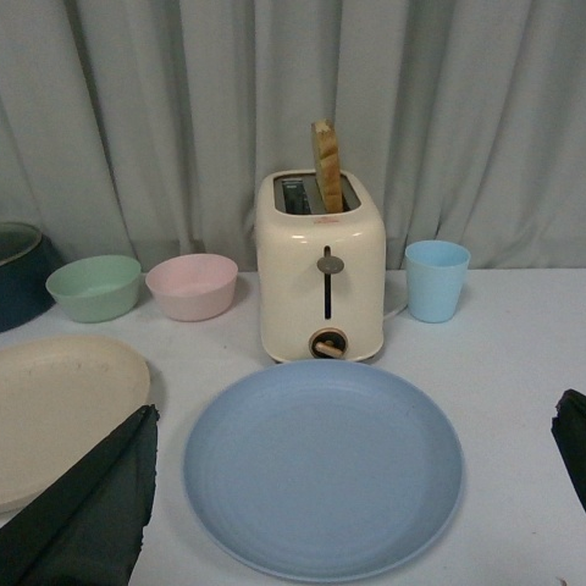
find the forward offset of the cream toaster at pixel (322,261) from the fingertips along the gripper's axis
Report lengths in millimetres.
~326 millimetres
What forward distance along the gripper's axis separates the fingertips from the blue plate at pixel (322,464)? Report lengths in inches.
~8.2 inches
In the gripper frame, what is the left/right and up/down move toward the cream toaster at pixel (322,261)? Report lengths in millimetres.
14 millimetres to the right, then 123 millimetres down
